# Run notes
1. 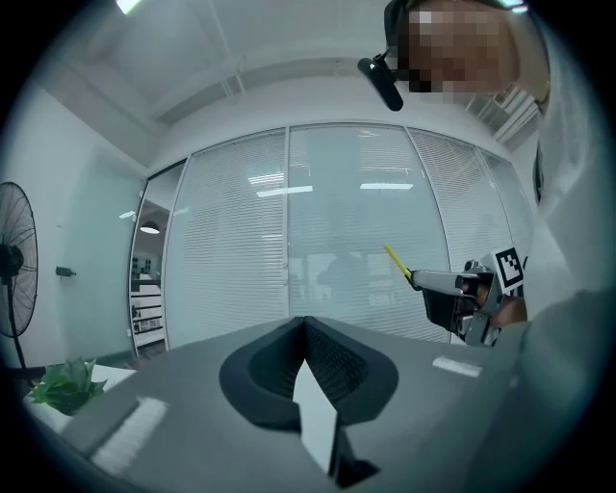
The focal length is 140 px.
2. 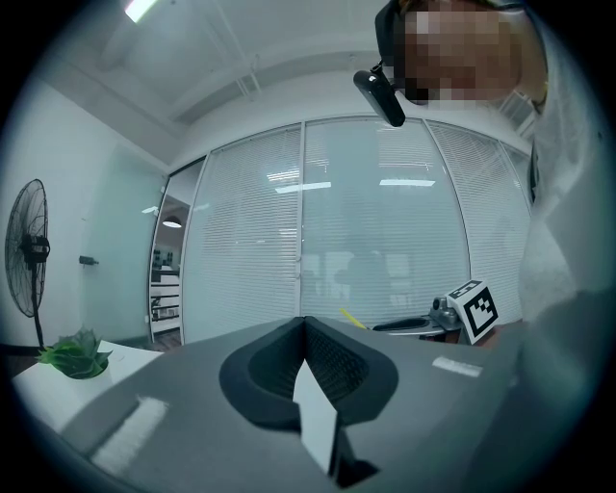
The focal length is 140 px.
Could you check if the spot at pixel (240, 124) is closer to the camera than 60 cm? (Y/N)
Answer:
N
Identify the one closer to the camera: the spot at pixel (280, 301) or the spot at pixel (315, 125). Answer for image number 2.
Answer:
The spot at pixel (280, 301)
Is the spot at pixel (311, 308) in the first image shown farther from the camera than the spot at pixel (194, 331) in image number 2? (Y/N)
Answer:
N
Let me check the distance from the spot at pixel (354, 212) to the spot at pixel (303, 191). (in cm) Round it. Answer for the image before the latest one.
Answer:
37 cm
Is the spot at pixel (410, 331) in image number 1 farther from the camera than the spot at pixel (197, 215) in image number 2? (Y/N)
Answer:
N
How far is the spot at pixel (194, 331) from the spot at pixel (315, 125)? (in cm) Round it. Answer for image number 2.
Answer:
209 cm
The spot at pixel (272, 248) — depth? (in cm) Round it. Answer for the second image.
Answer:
92 cm
